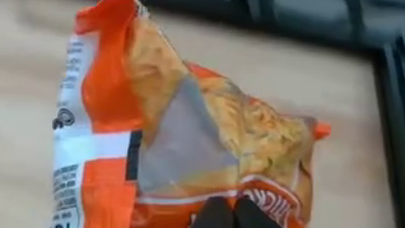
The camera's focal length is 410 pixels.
Question: If I drew a straight line from pixel <15, 117> to the orange noodle packet at pixel <179, 156>, how long would it be? Give it in m.
Answer: Looks like 0.161 m.

Question: Report the depth value at pixel <9, 5>. Give it in m.
Answer: 0.292 m or so.

Question: What is the range offset of pixel <54, 2> behind the orange noodle packet at pixel <179, 156>? Give it in m.
Answer: Estimated 0.181 m.

Question: Pixel <15, 117>: less than 0.1 m from camera?
Answer: nope

Question: Let me know the depth of pixel <168, 117>. Give it in m.
Answer: Pixel <168, 117> sits about 0.124 m away.

Question: How far away from the viewer does pixel <290, 218> sit? Give it in m.
Answer: The depth is 0.122 m.

Question: What is the direct line distance between pixel <290, 218> and pixel <208, 78>? Give it in m.
Answer: That's roughly 0.052 m.

